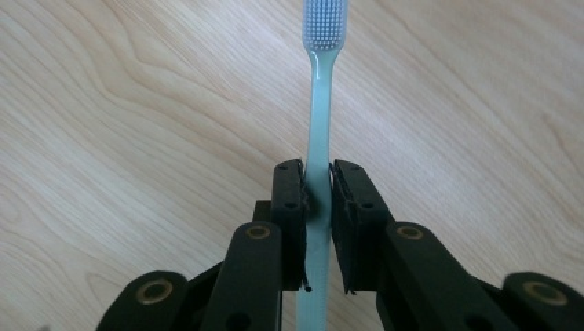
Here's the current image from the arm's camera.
Q1. which one is more distant the surface at column 368, row 207 or the surface at column 570, row 164
A1. The surface at column 570, row 164

Q2. From where the camera is, is the surface at column 546, row 251 the more distant one compared to the surface at column 353, row 206?
A2. Yes

Q3. Find the distance between the surface at column 132, row 208 and the camera. Report lengths in centimetres. Round it.
A3. Around 17 centimeters

Q4. Depth reading at the surface at column 564, row 105, in centimetres? Round it.
A4. Around 15 centimeters

Q5. From the camera, how far is the surface at column 51, row 40, in centimetres? Round it.
A5. Around 17 centimeters

